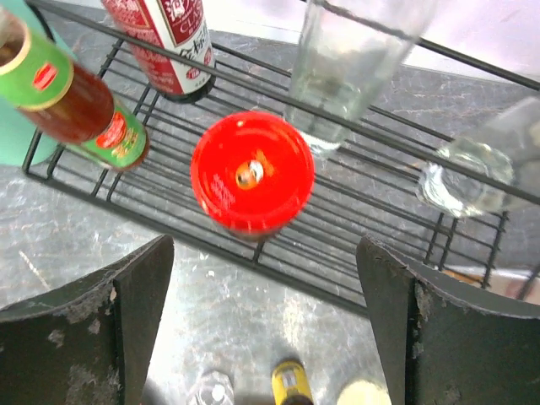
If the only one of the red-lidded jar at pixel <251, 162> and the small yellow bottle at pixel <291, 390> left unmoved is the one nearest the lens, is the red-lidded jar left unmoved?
yes

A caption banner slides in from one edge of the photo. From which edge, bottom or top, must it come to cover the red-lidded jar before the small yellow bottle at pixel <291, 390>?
top

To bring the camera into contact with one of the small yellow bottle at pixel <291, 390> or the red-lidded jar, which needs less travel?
the red-lidded jar

